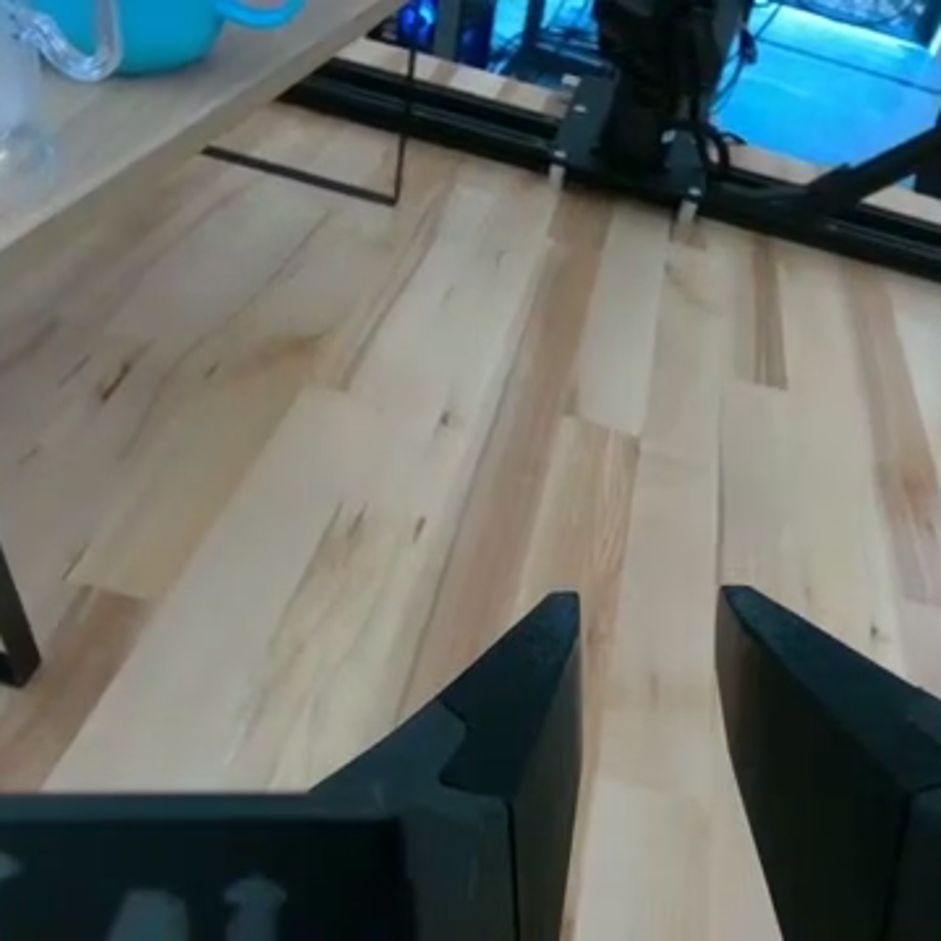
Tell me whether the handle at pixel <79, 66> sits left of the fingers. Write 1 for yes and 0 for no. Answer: 1
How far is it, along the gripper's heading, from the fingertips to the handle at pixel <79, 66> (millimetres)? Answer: 147mm more.
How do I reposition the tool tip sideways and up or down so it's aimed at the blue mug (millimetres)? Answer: Move 153mm left and 101mm up.
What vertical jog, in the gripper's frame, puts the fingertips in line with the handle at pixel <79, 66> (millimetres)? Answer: Roughly 82mm up.
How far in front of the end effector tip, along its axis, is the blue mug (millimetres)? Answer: Something like 245mm.
